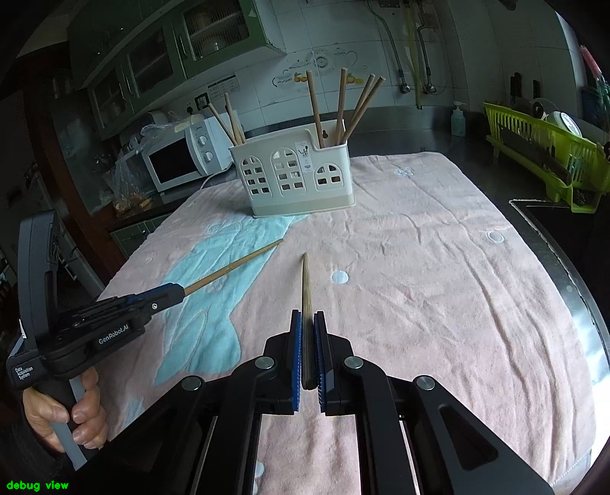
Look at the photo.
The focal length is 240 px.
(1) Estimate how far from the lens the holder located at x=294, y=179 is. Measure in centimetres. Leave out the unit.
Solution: 36.9
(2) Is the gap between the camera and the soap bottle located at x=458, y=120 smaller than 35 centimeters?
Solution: no
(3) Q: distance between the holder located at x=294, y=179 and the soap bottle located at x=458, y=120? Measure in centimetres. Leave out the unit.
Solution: 89.2
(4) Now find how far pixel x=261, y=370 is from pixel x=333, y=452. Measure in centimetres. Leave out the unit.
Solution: 12.2
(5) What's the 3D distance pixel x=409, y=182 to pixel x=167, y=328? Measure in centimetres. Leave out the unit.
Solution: 48.5
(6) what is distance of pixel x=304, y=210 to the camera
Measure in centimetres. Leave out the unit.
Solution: 40.3
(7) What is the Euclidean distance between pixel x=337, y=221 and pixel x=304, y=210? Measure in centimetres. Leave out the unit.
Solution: 7.5
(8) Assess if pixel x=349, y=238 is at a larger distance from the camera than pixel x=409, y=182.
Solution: no
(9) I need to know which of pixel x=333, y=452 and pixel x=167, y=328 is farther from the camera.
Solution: pixel x=167, y=328
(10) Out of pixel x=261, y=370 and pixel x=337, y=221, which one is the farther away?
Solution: pixel x=337, y=221
